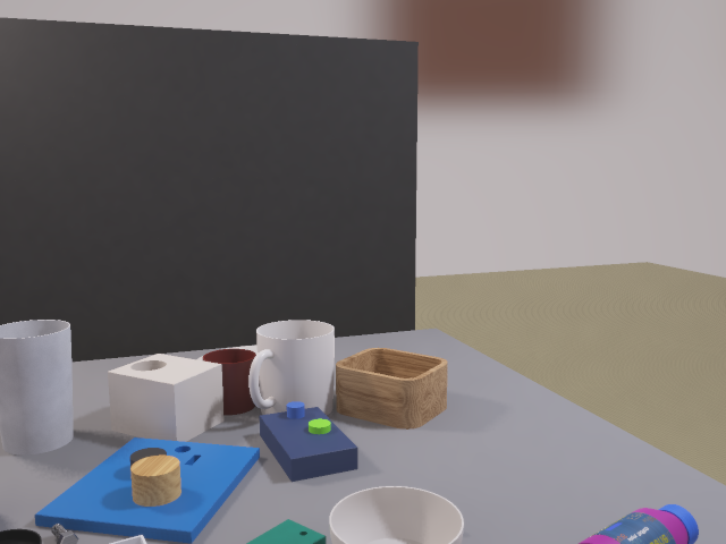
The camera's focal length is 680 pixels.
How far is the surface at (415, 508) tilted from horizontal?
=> about 74 degrees
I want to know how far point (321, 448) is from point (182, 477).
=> about 12.5 centimeters
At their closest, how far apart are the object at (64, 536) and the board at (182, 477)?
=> about 0.7 centimeters
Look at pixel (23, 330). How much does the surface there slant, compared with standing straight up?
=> about 1 degree
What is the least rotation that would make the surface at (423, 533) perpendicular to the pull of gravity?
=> about 53 degrees
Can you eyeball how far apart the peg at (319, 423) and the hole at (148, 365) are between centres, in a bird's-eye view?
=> about 20.0 centimeters
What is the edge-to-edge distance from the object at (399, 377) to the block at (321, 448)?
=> about 4.1 centimeters
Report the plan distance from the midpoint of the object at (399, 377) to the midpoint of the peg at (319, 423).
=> about 13.8 centimeters
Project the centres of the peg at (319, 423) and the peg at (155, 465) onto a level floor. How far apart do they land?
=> about 16.6 centimeters
